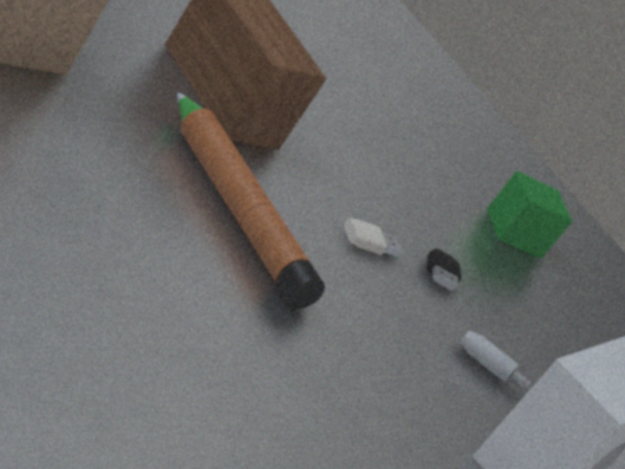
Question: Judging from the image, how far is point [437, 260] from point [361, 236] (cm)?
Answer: 4.9 cm

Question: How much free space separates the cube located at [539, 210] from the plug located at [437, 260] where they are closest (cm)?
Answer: 7.1 cm

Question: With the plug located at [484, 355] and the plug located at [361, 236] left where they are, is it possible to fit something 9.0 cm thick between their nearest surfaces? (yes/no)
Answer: no

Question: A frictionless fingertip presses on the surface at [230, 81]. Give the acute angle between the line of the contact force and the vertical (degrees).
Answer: 90°

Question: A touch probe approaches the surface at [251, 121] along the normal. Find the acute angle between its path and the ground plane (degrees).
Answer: 0°

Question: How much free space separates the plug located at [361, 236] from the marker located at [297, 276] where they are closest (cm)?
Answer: 6.0 cm

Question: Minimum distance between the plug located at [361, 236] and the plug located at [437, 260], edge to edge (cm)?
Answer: 1.8 cm

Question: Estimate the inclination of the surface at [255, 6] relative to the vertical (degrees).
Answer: 90°

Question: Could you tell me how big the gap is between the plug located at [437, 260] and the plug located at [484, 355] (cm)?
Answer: 4.1 cm

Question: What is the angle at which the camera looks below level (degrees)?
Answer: 26°

